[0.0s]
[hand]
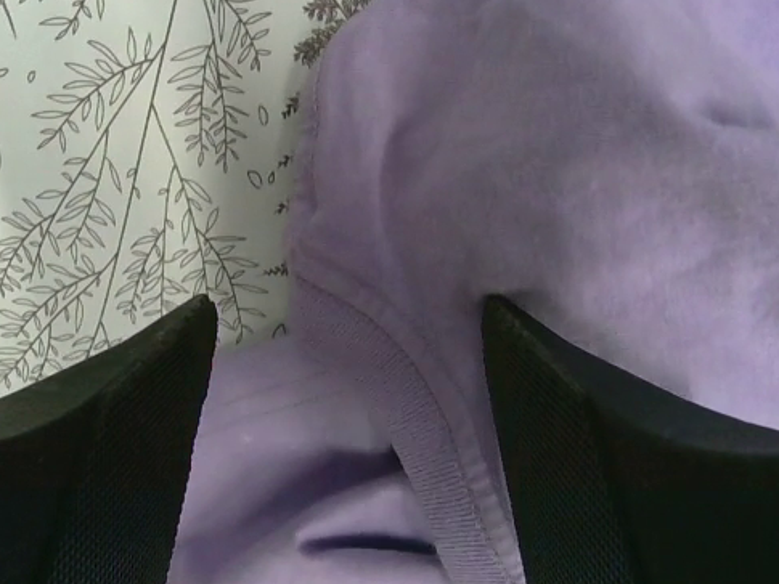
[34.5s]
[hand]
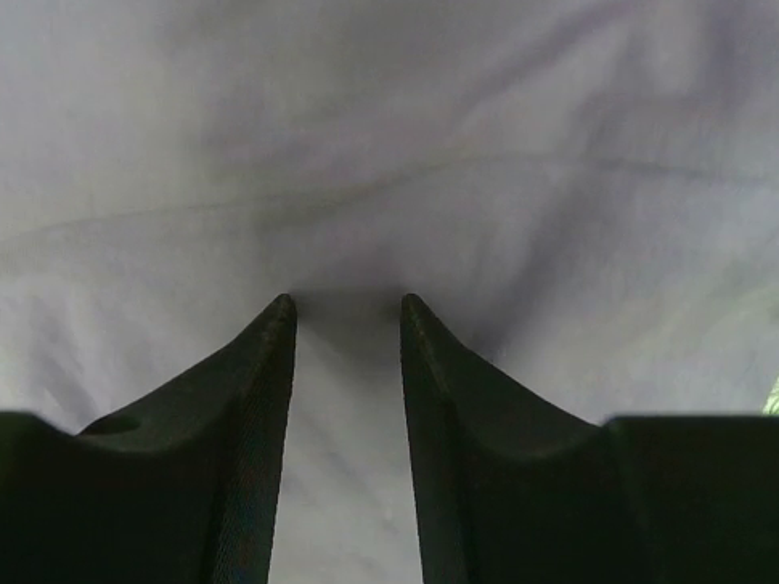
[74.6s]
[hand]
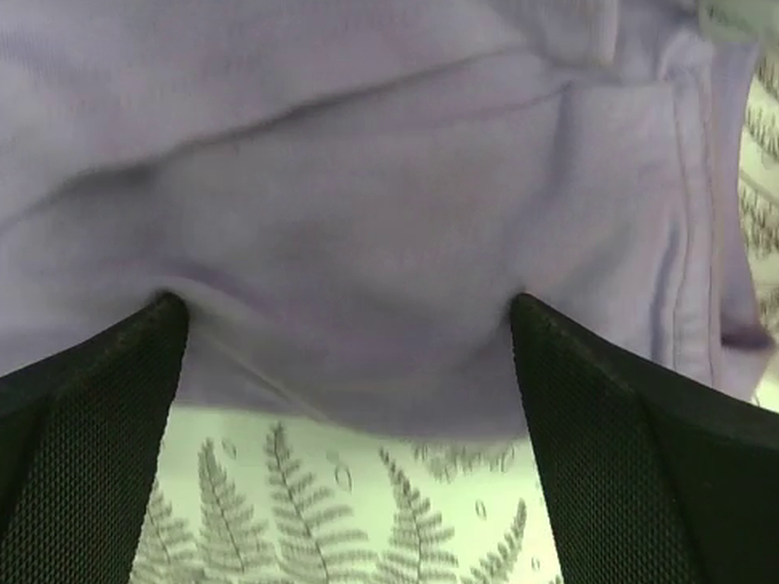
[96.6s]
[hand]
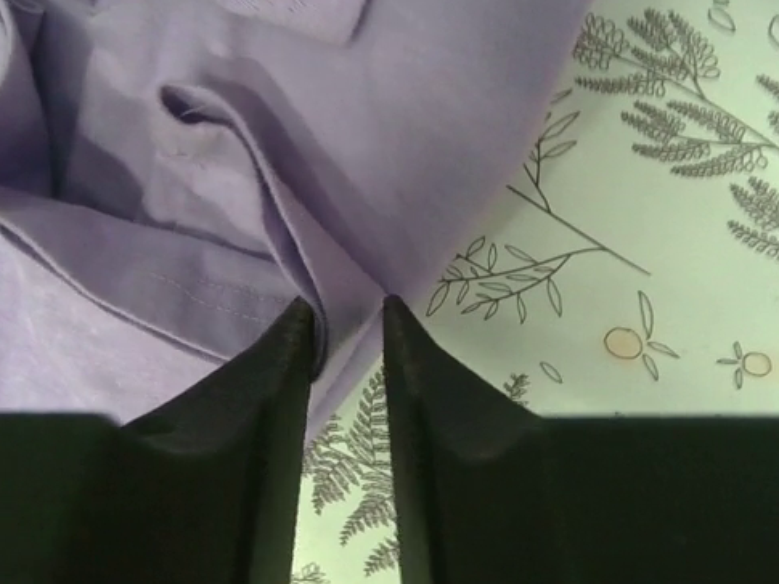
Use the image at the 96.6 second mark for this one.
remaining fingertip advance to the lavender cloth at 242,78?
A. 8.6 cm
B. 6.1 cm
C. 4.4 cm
C.
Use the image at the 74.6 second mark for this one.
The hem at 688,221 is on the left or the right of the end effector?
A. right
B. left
A.
